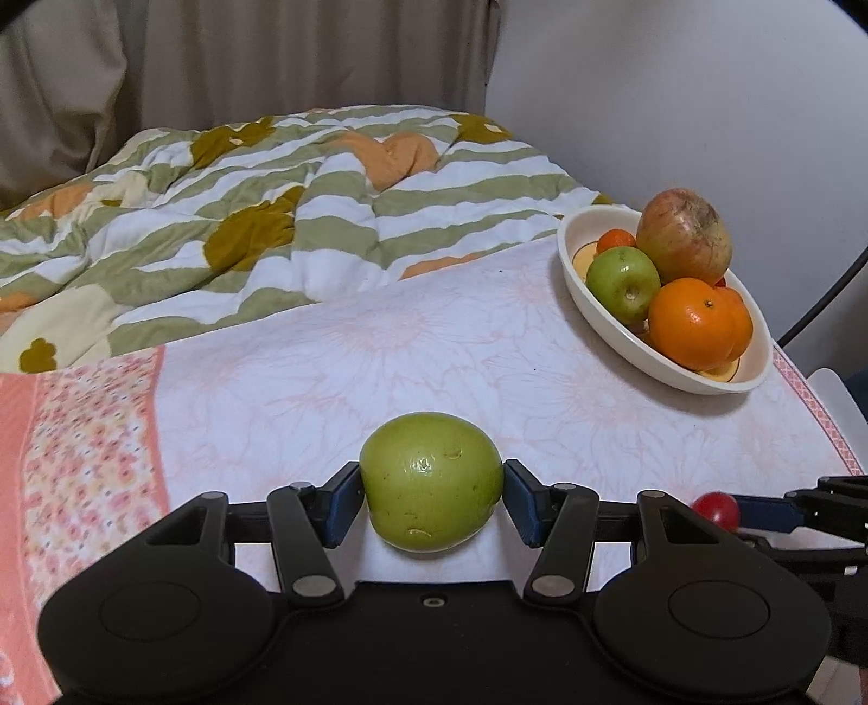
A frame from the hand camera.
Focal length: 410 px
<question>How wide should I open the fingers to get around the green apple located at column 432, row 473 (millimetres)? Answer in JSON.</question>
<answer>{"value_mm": 48}</answer>
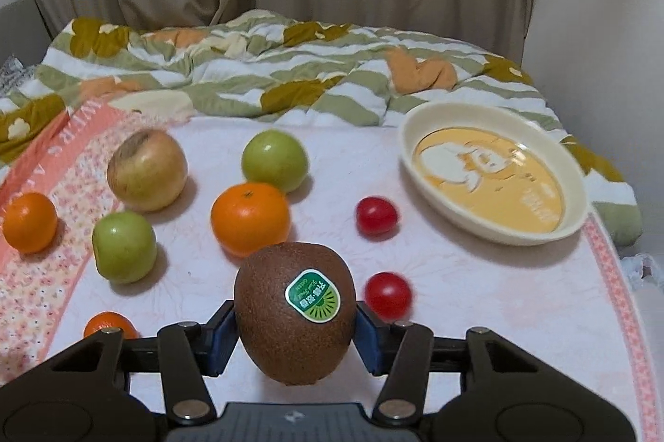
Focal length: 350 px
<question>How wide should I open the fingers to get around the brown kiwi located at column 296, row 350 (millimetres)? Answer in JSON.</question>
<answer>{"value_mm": 43}</answer>
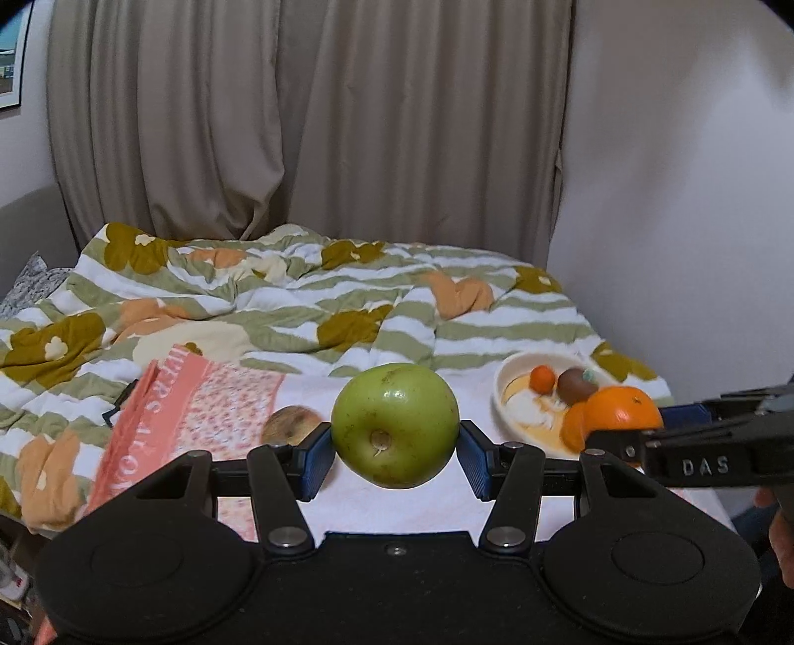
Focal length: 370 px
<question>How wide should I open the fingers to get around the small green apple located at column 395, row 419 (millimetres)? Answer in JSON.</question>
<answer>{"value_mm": 47}</answer>
